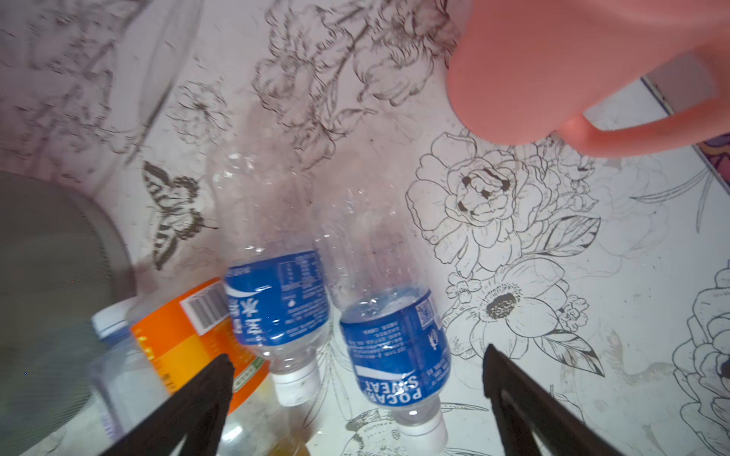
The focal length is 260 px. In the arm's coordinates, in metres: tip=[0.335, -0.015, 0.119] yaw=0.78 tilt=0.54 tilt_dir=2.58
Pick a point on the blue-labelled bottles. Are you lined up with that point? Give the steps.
Blue-labelled bottles: pixel (395, 347)
Spot straight below the gripper: (372, 325)
Error right in the image ≈ 0.013 m
Error up in the image ≈ -0.011 m
Image right, in the arm's axes = (cos(yaw), sin(yaw)) = (cos(0.78), sin(0.78)) = (0.711, 0.703)
Image up, in the arm's axes = (-sin(yaw), cos(yaw)) = (-0.703, 0.711)
Move = error right * image right + error up * image up = 0.013 * (0.711, 0.703) + (-0.011) * (-0.703, 0.711) = (0.017, 0.001) m
New position = tip + move = (0.335, -0.015) + (0.017, 0.001) = (0.352, -0.014) m
Length of the move = sqrt(0.017^2 + 0.001^2) = 0.017 m
Lined up (within 0.02 m)? 0.017 < 0.02, so yes
